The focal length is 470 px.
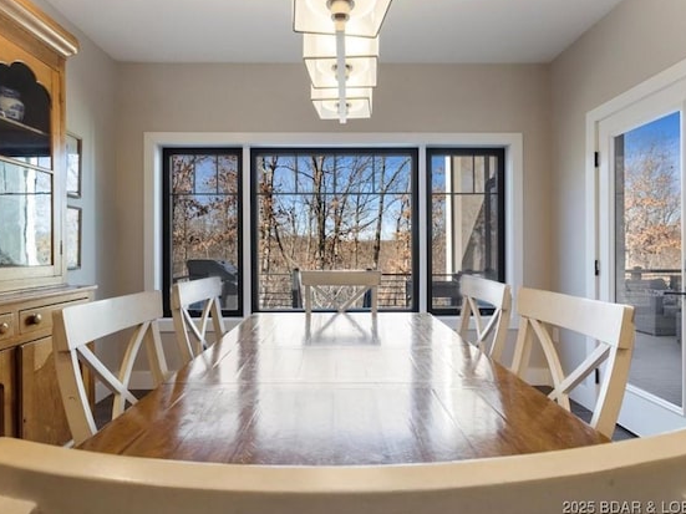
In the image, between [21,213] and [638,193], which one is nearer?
[21,213]

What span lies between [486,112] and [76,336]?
3316 mm

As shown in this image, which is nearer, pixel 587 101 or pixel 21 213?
pixel 21 213

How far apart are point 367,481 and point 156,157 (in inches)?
147

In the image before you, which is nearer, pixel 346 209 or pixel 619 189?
pixel 619 189

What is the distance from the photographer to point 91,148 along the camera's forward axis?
322cm

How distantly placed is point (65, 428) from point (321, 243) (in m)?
2.18

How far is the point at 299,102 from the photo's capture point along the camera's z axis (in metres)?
3.60

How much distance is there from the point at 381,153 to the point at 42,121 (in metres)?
2.39

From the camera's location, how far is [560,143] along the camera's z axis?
11.5ft

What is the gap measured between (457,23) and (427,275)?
5.99ft

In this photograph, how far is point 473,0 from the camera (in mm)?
2710

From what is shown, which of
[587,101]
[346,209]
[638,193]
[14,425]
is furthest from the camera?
[346,209]

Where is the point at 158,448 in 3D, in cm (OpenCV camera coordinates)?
(-31, 32, 78)

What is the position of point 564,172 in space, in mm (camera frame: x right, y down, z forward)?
(1629, -622, 3453)

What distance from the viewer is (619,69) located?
2.80 m

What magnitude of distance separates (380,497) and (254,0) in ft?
9.71

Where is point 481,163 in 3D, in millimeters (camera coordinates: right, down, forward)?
(1125, -760, 3824)

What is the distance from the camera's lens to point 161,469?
1.00ft

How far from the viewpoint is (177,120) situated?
359 cm

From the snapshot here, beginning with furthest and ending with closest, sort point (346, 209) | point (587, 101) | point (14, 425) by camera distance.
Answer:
point (346, 209) → point (587, 101) → point (14, 425)

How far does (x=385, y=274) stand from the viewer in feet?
12.7

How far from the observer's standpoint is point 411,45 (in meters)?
3.29
